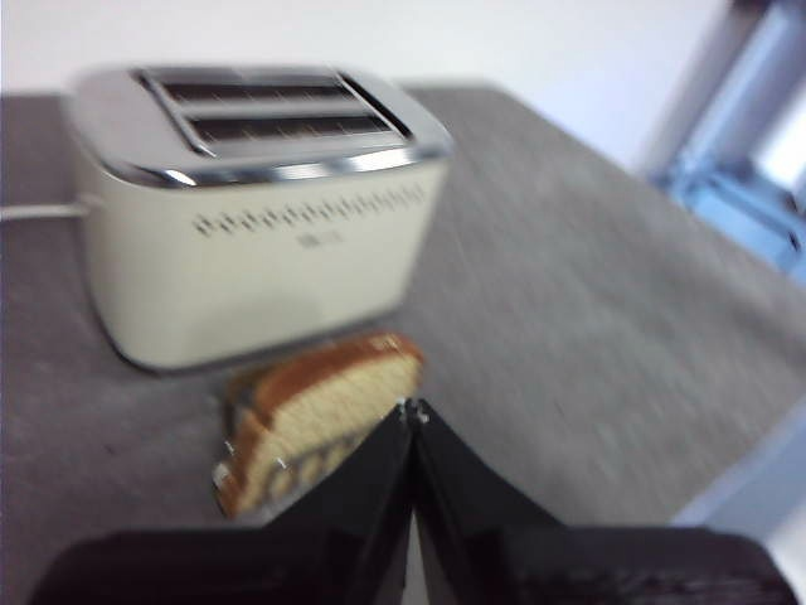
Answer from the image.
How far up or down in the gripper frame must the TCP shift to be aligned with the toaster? 0.9 cm up
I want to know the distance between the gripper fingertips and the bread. 17.2 cm
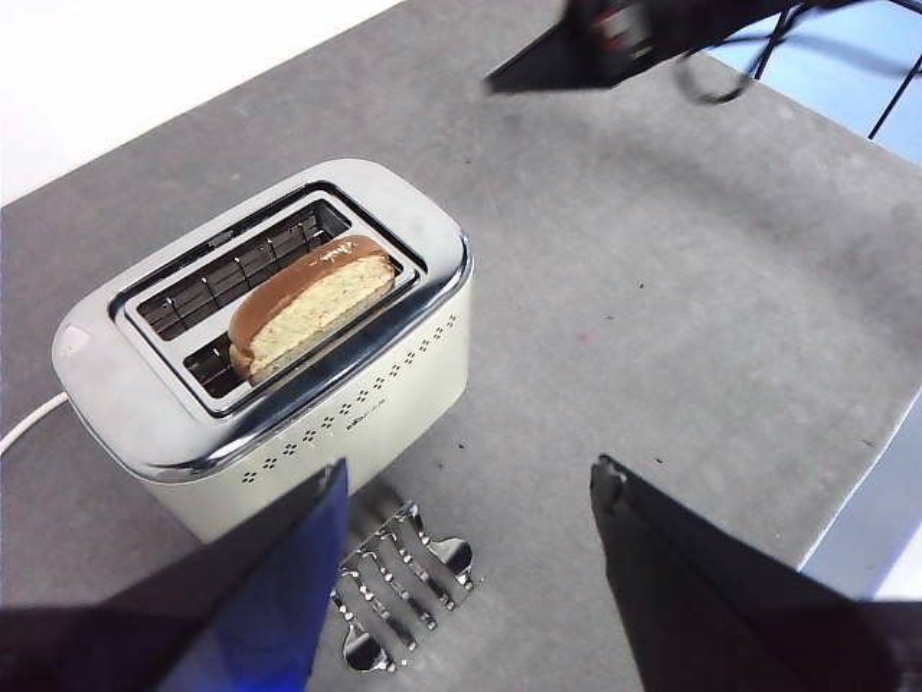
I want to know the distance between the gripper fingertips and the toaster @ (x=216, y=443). 26.3 cm
